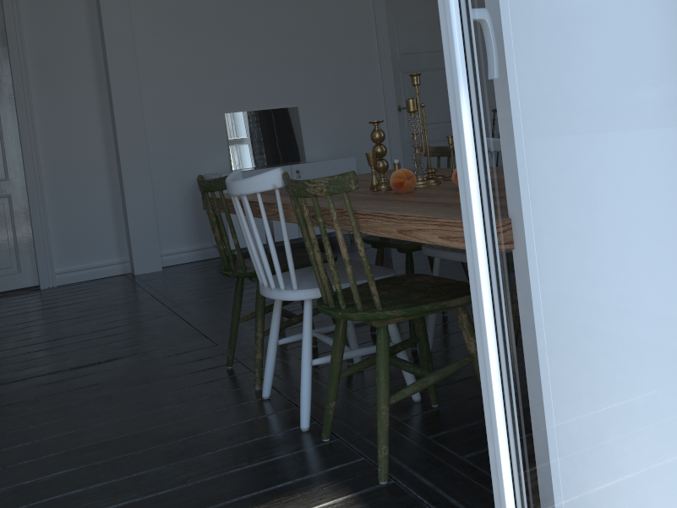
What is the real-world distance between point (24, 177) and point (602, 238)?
12.3 m

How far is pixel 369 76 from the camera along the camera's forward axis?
6994 mm

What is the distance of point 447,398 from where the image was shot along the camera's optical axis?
258 centimetres

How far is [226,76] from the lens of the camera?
641cm

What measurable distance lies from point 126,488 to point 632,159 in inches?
592

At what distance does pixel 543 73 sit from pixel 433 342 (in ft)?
43.1

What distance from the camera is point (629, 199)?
15.4 m

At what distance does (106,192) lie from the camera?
6.10m

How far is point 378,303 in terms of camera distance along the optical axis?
79.4 inches

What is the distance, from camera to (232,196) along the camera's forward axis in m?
2.54

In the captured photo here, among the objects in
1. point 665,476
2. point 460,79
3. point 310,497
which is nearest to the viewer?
point 460,79

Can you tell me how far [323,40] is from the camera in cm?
676

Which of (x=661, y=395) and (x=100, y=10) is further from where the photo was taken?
(x=661, y=395)

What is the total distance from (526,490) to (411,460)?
1245cm

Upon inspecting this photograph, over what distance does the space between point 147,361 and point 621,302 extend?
13.5m

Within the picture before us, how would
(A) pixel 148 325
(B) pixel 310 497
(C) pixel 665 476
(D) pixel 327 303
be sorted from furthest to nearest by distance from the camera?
(C) pixel 665 476 → (A) pixel 148 325 → (D) pixel 327 303 → (B) pixel 310 497

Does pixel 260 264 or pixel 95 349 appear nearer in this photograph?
pixel 260 264

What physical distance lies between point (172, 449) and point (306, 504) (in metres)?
0.64

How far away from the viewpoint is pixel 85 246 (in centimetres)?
607

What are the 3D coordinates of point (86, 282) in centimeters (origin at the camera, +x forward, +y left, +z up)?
(600, 201, -22)

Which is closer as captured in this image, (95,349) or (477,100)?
(95,349)

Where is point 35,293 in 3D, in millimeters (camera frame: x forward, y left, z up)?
(5760, 2315, -298)

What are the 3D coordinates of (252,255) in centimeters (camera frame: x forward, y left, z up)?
(258, 30, 0)
